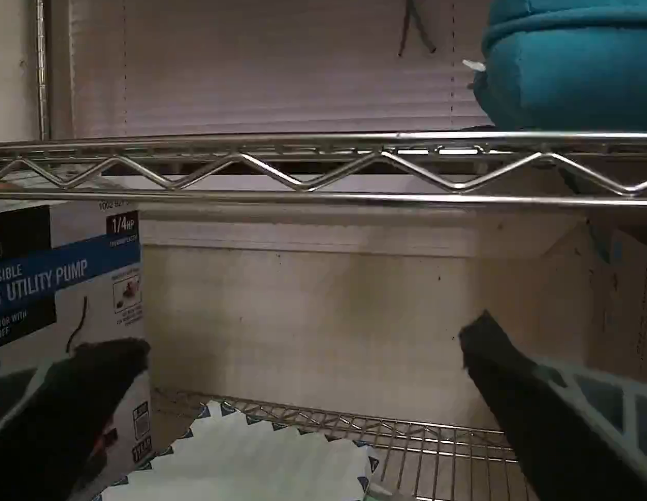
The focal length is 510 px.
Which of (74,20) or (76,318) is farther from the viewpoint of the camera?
(74,20)

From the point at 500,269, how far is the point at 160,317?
564mm

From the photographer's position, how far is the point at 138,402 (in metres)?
0.565

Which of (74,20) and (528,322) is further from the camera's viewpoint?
(74,20)

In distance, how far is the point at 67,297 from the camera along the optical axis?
1.496ft

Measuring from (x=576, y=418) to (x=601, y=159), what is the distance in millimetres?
132

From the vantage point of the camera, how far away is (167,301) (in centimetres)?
85.8

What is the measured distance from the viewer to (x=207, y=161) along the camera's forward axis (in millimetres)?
215

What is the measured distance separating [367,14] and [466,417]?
2.045ft

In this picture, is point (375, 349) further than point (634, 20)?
Yes

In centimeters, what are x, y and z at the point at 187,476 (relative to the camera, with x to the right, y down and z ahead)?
(-13.7, 23.0, 50.1)

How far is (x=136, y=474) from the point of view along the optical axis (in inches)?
19.64

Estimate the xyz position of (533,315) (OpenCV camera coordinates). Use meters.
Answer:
(0.292, 0.092, 0.698)

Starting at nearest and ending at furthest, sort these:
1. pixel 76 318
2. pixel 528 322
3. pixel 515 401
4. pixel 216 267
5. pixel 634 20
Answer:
pixel 515 401
pixel 634 20
pixel 76 318
pixel 528 322
pixel 216 267

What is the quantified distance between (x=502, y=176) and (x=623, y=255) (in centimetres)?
45.0

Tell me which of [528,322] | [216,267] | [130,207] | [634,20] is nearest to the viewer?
[634,20]

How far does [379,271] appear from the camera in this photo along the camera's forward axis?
0.744 metres

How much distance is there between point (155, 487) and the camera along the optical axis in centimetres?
48.1

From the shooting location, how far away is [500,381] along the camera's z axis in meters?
0.094

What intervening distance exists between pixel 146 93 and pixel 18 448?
89.7 centimetres

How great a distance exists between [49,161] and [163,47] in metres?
0.698

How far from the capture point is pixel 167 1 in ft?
2.689

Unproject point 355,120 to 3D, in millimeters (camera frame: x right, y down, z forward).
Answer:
(51, -203, 772)
